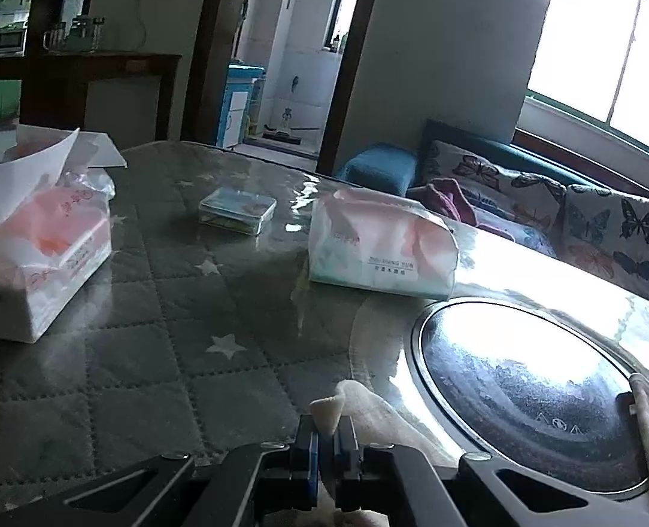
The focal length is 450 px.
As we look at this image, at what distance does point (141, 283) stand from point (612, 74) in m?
2.941

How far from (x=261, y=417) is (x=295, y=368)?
46 millimetres

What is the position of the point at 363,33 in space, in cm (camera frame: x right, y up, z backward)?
(17.5, 107.2, -185.3)

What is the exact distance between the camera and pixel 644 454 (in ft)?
0.814

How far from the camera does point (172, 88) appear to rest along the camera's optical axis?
2.110 m

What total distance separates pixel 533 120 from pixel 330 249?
245.6 centimetres

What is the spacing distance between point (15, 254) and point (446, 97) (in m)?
1.976

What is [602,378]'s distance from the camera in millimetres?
332

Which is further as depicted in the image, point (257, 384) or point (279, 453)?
point (257, 384)

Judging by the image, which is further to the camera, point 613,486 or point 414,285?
point 414,285

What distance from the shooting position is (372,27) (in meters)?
1.834

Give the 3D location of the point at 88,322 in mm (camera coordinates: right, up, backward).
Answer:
(-148, -33, -249)

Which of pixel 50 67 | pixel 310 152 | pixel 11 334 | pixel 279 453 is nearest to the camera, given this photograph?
pixel 279 453

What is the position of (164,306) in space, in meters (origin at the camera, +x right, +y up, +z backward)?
(-0.107, -0.027, -0.283)

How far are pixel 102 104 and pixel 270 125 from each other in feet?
7.474

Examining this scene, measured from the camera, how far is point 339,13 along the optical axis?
362.8 cm

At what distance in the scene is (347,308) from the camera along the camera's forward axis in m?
0.335

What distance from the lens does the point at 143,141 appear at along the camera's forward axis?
2.253 meters

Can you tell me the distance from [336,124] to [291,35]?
2480mm

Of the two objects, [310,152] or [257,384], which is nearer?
[257,384]

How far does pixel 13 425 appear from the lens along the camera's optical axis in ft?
0.543

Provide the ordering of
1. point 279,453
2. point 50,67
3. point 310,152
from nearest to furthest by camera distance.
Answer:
point 279,453, point 50,67, point 310,152

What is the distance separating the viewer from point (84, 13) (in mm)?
2049
